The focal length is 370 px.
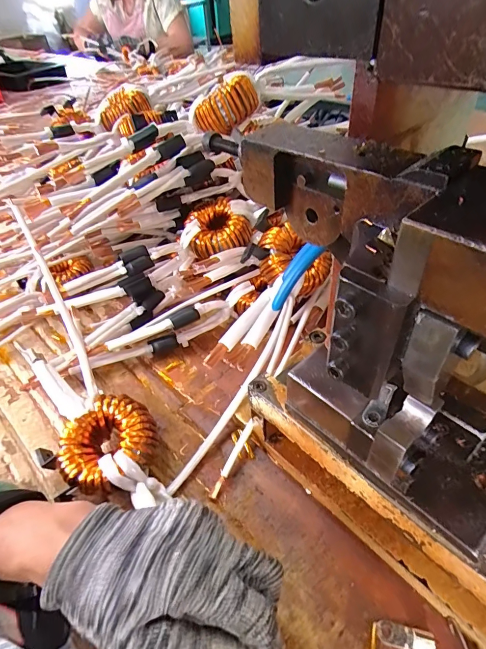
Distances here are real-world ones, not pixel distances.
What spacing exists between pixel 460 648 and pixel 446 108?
0.354 m

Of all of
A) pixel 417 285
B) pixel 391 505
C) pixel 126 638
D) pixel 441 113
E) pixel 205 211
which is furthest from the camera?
pixel 205 211

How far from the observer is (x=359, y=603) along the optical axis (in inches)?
9.85

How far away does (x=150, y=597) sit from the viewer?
0.174m

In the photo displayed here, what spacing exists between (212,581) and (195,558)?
13 mm

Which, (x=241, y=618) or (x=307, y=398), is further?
(x=307, y=398)

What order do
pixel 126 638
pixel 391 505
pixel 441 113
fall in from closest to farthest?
1. pixel 126 638
2. pixel 391 505
3. pixel 441 113

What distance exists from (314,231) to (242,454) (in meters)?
0.209

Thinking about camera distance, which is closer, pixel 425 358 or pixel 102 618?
pixel 425 358

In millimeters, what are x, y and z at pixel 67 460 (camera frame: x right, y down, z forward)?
(-141, 110, 296)

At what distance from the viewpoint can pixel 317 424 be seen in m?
0.241

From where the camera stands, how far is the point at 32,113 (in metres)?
1.112

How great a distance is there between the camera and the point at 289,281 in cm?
31.9

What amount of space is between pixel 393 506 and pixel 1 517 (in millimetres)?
239

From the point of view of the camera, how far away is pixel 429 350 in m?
0.141

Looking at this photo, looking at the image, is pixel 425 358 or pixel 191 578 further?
pixel 191 578

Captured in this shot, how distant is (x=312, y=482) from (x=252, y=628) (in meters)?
0.133

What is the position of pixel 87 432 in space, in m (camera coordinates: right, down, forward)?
(-0.132, 0.092, 0.312)

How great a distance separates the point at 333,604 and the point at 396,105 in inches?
12.62

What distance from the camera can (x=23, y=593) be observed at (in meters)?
0.236

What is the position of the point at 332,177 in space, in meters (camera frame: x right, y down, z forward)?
(0.045, -0.074, 0.184)

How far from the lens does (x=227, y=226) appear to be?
42.5 cm

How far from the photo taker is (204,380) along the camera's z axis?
394 mm
